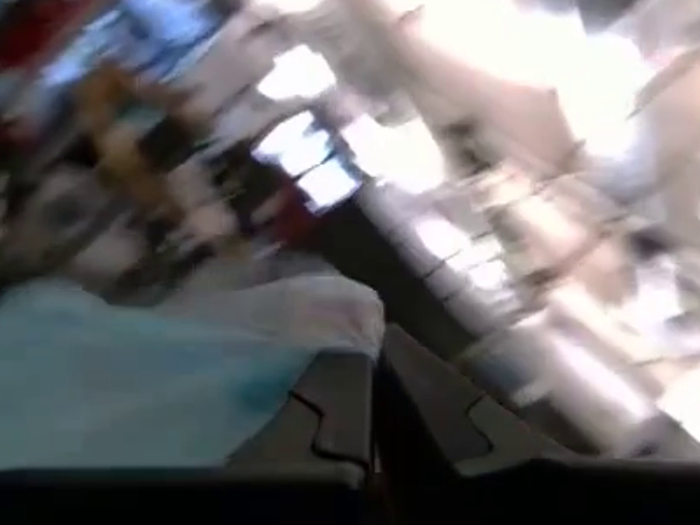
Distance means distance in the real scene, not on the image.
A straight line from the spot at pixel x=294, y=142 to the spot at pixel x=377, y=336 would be 4.35 meters long.
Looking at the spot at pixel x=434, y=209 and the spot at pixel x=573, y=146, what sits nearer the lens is the spot at pixel x=573, y=146.
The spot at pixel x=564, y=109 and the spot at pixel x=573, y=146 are 0.25 meters apart.
